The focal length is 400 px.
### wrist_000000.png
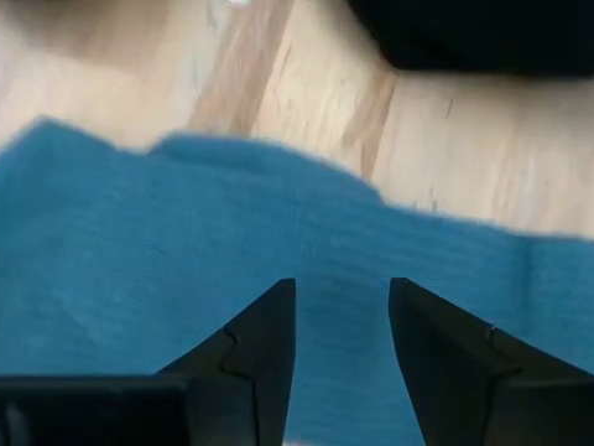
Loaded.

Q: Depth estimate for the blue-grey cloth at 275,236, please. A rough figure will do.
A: 13 cm
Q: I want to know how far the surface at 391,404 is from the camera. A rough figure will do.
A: 13 cm
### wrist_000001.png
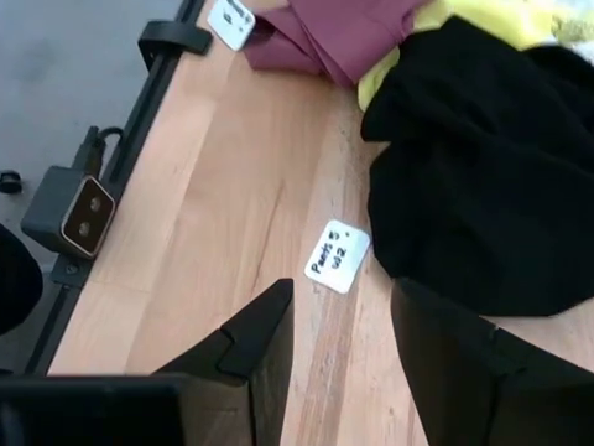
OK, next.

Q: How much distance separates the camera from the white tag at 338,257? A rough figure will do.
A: 29 cm
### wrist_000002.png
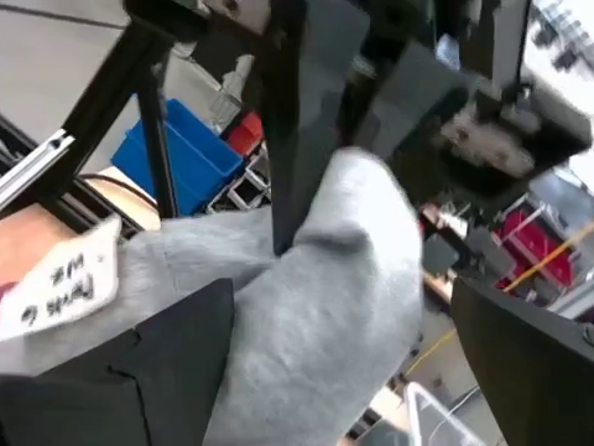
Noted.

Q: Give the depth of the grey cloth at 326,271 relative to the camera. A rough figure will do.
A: 10 cm
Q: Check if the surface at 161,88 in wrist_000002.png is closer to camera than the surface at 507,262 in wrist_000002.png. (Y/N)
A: Y
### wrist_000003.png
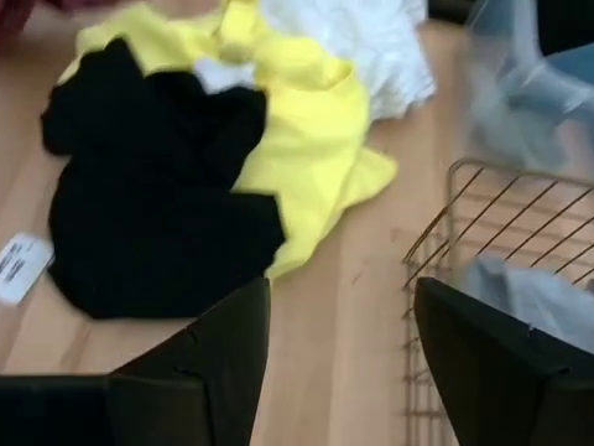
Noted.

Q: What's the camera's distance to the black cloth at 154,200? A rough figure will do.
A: 25 cm
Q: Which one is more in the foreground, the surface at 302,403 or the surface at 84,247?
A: the surface at 84,247
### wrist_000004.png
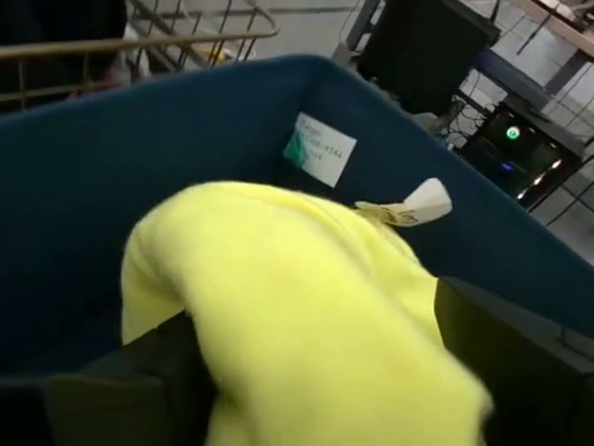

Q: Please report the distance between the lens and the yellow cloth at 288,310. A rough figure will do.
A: 7 cm
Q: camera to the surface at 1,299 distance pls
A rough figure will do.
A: 15 cm
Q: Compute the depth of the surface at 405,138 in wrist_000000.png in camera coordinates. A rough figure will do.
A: 15 cm
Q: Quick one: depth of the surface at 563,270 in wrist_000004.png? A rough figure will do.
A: 23 cm
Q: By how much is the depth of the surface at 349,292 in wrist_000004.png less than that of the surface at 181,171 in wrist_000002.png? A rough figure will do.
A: 208 cm
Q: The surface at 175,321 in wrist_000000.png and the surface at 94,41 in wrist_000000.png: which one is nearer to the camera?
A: the surface at 175,321 in wrist_000000.png
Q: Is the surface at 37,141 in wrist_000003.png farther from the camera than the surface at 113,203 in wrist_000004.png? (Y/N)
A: Y
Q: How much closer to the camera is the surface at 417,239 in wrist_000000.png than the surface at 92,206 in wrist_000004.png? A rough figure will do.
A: 3 cm
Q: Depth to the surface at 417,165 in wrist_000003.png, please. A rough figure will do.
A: 42 cm
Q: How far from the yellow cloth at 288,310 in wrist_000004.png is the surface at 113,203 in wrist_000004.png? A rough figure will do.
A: 13 cm
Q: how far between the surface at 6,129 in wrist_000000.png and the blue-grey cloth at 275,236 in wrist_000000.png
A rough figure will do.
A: 11 cm
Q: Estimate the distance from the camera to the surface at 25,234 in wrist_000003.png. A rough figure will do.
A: 32 cm
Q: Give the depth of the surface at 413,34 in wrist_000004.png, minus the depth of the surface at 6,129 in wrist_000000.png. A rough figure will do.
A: 193 cm
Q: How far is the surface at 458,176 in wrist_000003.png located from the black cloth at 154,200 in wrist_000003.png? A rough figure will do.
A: 31 cm
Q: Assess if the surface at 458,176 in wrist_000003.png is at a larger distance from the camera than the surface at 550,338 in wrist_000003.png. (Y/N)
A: Y
